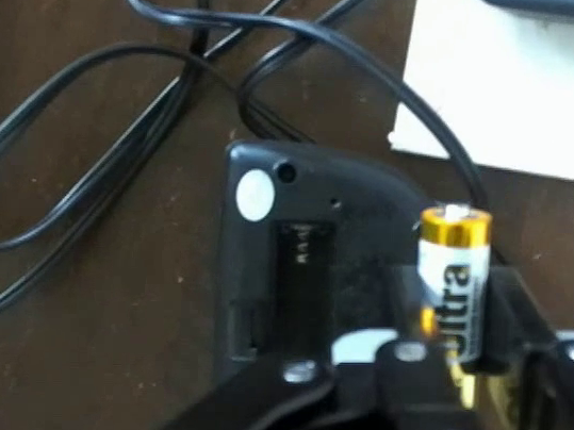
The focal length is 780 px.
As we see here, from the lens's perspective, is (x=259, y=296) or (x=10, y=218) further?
(x=10, y=218)

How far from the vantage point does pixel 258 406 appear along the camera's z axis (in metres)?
0.110

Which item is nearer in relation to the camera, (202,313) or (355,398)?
(355,398)

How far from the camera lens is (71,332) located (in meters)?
0.255

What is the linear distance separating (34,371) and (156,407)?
42mm

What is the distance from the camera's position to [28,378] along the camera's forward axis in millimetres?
257

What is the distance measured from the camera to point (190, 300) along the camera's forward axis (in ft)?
0.826

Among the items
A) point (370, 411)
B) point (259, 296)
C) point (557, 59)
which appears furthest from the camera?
point (557, 59)

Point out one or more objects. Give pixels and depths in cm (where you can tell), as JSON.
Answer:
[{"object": "looped black cord", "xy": [153, 122]}, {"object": "battery", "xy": [455, 273], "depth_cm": 15.4}]

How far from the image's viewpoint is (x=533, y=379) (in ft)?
0.418

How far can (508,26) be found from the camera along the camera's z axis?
0.238 m

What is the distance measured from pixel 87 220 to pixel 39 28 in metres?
0.064

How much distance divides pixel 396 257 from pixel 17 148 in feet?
0.428

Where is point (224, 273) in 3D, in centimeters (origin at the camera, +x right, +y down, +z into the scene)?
(-1.7, 1.5, 20.7)

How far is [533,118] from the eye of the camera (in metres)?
0.238

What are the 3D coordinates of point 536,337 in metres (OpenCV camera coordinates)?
(0.043, 0.021, 0.132)

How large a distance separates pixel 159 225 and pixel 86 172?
28 mm

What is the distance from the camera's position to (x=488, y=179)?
24.3 cm
